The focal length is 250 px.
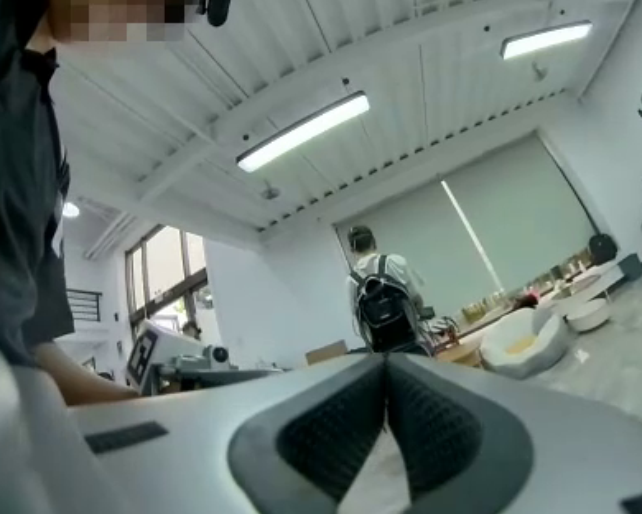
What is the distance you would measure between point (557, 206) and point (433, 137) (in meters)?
2.023

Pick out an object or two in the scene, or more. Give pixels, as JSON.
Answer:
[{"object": "backpack", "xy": [382, 292]}]

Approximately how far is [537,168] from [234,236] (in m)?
4.377

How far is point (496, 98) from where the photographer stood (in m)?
2.192

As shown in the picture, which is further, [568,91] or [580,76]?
[568,91]

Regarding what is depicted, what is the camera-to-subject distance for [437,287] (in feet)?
9.887

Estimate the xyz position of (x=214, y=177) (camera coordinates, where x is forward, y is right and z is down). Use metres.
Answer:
(2.533, -1.132, -0.801)

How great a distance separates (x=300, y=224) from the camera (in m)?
3.694

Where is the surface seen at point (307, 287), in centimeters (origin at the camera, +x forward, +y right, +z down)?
(357.7, -20.1, 42.9)

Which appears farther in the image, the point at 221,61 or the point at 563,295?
the point at 563,295

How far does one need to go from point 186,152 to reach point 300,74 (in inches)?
44.88

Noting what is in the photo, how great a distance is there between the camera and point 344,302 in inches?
131.27

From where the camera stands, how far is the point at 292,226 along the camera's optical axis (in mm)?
3732

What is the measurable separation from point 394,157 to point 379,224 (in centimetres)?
96.8

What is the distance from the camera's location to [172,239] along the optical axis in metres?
5.422

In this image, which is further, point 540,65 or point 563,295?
point 563,295

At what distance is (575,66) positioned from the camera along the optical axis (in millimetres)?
1604

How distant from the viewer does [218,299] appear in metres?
4.195
